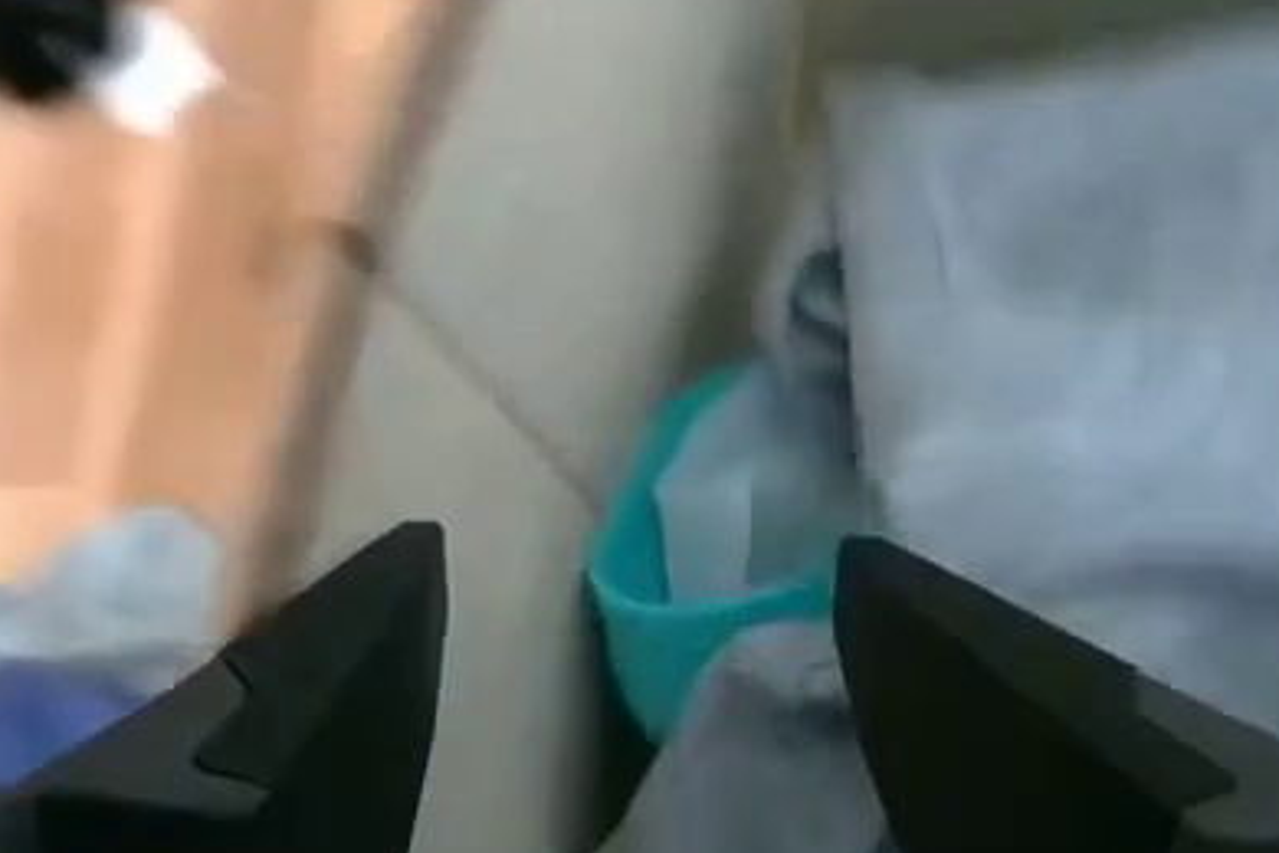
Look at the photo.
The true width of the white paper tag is 1.6 inches.
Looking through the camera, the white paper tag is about 14.9 inches away.
